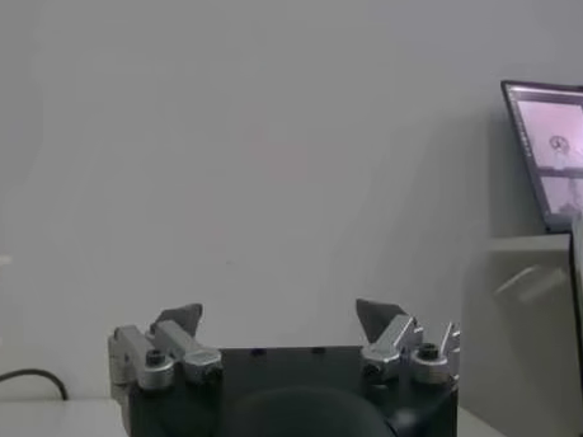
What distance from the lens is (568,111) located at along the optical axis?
2.206 ft

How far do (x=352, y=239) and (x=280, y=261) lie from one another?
115mm

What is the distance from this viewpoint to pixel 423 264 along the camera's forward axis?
2.160ft

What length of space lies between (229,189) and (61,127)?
0.247 metres

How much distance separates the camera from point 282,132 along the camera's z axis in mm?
625

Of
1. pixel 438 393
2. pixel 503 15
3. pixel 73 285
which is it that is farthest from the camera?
pixel 503 15

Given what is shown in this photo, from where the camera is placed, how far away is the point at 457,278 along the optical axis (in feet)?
2.192

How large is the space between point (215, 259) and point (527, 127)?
0.504m

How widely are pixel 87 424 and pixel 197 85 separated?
0.460 m

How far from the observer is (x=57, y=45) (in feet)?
1.855

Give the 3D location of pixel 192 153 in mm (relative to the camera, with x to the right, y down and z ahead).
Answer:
(-143, -94, 594)

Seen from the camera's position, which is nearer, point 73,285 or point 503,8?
point 73,285

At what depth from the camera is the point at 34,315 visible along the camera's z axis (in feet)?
1.764

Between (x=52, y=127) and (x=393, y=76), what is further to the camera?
(x=393, y=76)

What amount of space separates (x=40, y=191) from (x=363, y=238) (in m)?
0.466

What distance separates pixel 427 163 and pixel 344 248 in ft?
0.634

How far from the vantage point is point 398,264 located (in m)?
0.650

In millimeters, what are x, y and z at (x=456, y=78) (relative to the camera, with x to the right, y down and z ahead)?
(269, -229, 696)

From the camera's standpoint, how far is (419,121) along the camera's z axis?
67.6 cm

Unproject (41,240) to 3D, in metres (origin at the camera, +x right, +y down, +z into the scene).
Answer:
(-0.340, 0.030, 0.547)

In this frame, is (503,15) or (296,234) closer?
(296,234)

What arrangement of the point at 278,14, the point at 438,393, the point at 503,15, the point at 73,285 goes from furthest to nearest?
1. the point at 503,15
2. the point at 278,14
3. the point at 73,285
4. the point at 438,393

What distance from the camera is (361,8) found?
66.7cm
